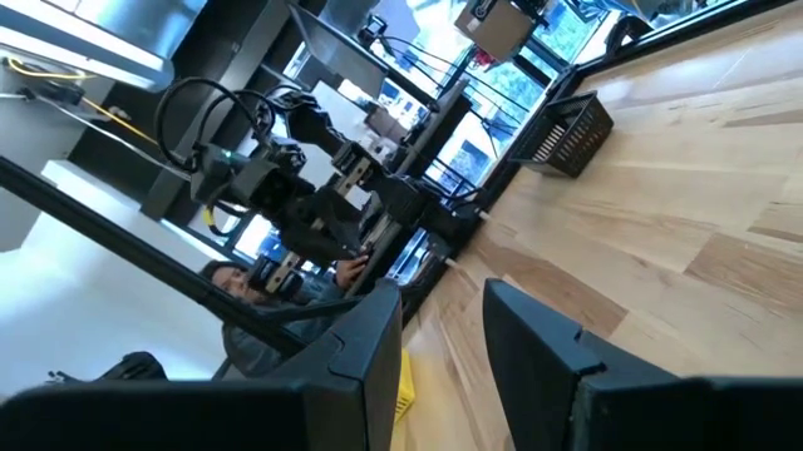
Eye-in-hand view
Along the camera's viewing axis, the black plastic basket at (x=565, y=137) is 51.4cm out.
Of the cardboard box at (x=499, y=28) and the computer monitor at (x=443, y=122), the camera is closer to the computer monitor.
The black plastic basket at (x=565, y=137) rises 5.2cm from the tabletop.
